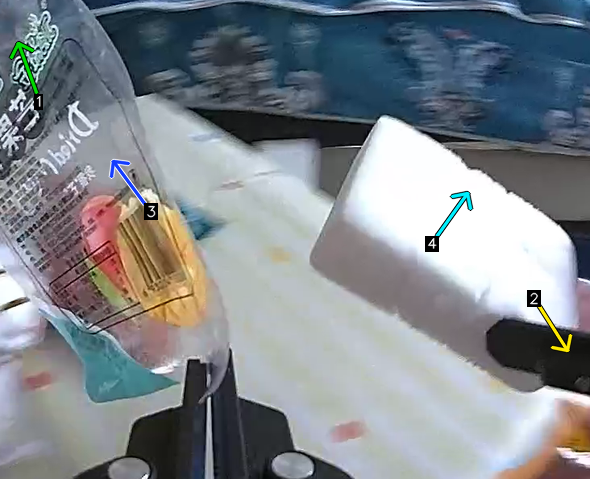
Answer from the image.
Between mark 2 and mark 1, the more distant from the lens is mark 2.
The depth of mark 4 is 171mm.
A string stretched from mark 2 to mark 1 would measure 159mm.
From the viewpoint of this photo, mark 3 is 92mm away.
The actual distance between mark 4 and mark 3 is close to 126mm.
